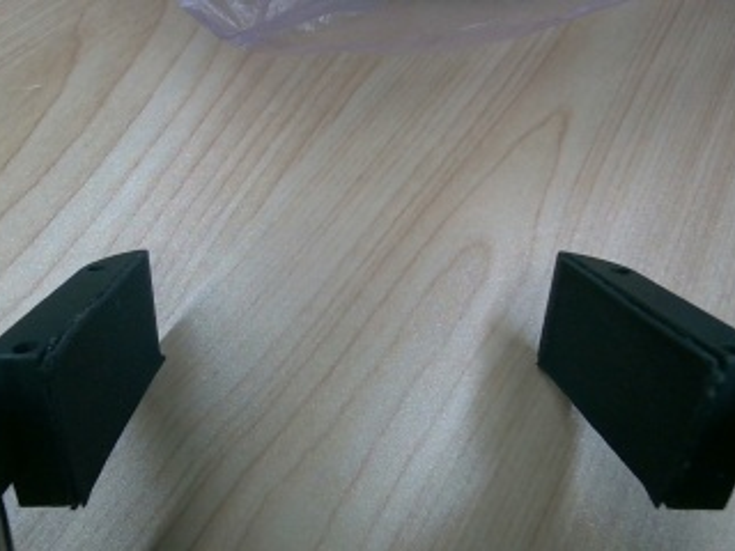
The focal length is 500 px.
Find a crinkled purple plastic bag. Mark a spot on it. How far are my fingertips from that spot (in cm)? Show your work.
Where the fingertips would meet: pixel (355, 304), depth ≈ 11.2 cm
Crinkled purple plastic bag: pixel (295, 26), depth ≈ 14.5 cm
Forward = object depth − fingertip depth = 14.5 − 11.2 = 3.3 cm
Right of the fingertips ≈ -1.4 cm
Down from the fingertips ≈ -7.9 cm
Distance = √(forward² + right² + down²) = √(3.3² + (-1.4)² + (-7.9)²) = 8.7 cm
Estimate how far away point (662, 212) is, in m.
0.12
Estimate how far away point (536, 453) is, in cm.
9.2
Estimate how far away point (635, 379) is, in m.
0.07
